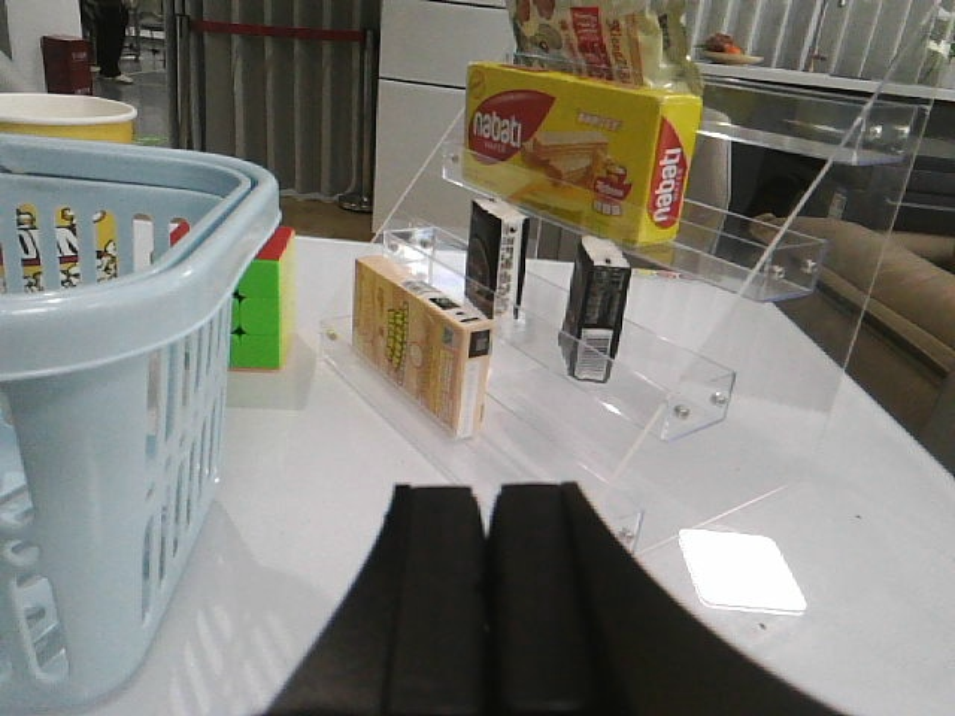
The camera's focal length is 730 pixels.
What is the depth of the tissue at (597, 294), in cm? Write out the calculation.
Physical span ≈ 8.4 cm
Endpoints: (582, 379), (608, 241)
Apparent span = √((608 − 582)² + (379 − 241)²) = 140 px
Depth = focal length × physical span / apparent span = 730 × 8.4 / 140 = 43.8 cm
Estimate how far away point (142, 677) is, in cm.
31.1
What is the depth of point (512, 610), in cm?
8.5
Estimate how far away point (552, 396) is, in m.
0.585
